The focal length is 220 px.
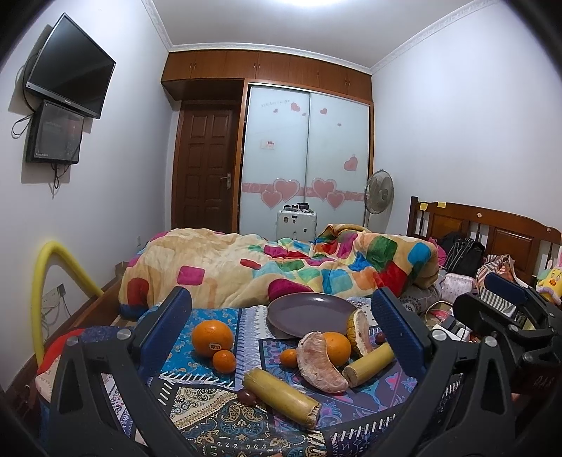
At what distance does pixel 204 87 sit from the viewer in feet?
6.775

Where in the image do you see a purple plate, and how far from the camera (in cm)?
(309, 313), 43.1 cm

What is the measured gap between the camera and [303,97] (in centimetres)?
209.7

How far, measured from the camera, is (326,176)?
7.479 ft

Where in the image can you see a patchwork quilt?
(281, 271)

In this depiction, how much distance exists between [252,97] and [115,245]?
6.515 ft

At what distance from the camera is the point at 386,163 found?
81.24 inches

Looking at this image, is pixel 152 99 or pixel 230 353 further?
pixel 152 99

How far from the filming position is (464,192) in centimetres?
108.8

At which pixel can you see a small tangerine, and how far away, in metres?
[224,361], 0.251 metres

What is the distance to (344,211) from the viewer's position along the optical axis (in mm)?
2354

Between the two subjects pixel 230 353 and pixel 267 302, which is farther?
pixel 267 302

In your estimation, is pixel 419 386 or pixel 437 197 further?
pixel 437 197

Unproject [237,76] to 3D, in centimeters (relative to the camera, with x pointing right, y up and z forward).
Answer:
(-47.7, 163.7, 191.5)

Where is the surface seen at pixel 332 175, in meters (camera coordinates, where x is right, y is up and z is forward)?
(0.553, 0.557, 2.284)

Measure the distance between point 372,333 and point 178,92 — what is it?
118.09 inches

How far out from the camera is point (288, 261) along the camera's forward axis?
0.922 m

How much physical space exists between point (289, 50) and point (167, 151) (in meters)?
2.011

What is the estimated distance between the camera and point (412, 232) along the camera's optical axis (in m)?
1.636

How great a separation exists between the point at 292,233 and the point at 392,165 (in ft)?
4.088
